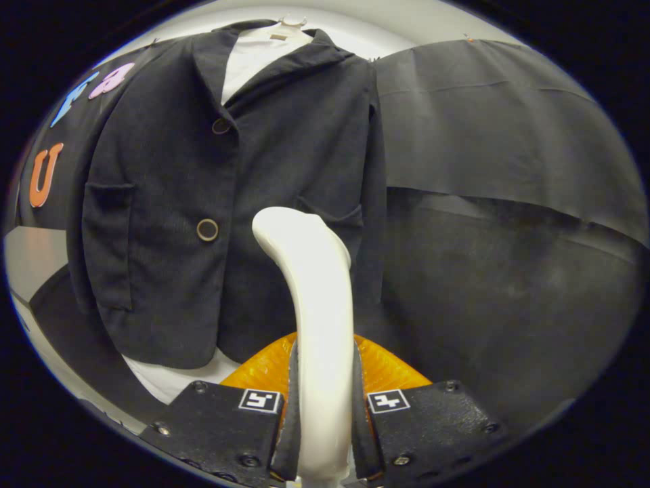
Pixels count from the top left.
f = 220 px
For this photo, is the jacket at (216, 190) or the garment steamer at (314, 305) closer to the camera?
That would be the garment steamer.
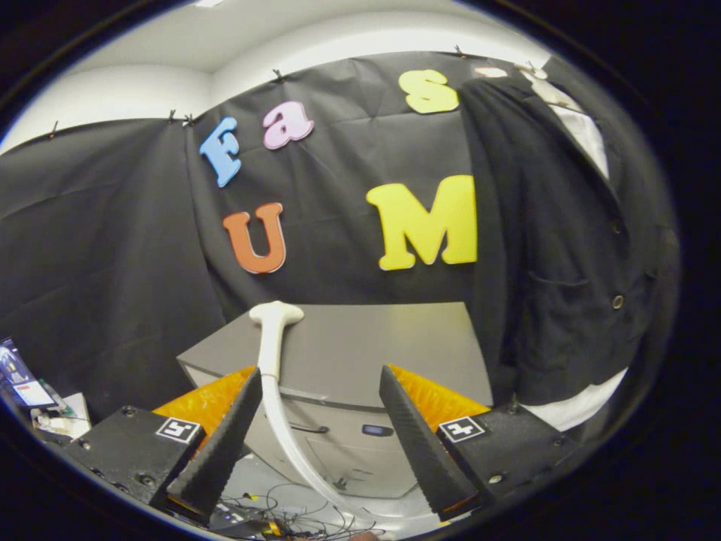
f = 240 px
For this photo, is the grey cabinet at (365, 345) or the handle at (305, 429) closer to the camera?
That would be the handle.
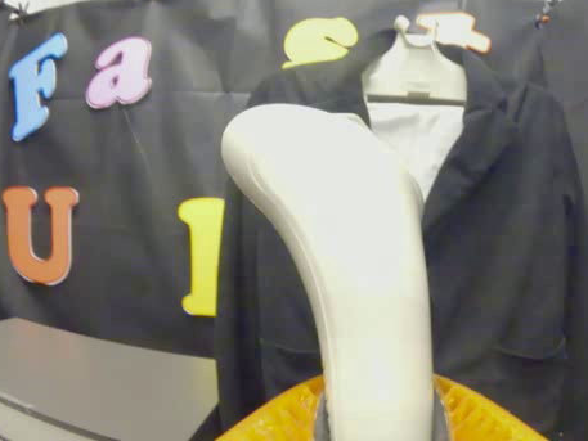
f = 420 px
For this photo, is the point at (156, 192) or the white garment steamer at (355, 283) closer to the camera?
That would be the white garment steamer at (355, 283).
